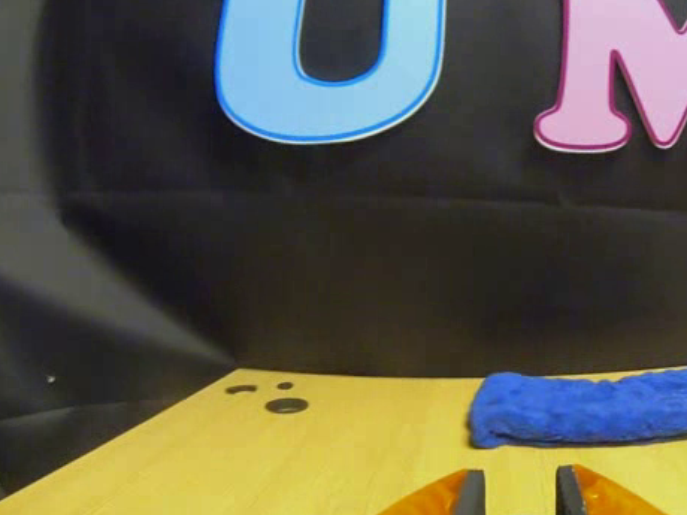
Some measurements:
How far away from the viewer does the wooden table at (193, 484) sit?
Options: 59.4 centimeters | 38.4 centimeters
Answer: 38.4 centimeters
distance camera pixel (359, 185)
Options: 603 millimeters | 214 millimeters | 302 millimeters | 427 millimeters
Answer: 603 millimeters
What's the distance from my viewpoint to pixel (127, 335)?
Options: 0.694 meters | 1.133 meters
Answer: 0.694 meters
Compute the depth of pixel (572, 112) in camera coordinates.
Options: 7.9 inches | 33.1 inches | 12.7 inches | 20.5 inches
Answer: 20.5 inches
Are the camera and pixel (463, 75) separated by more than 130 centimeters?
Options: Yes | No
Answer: No
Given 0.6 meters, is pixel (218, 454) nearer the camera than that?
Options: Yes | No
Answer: Yes
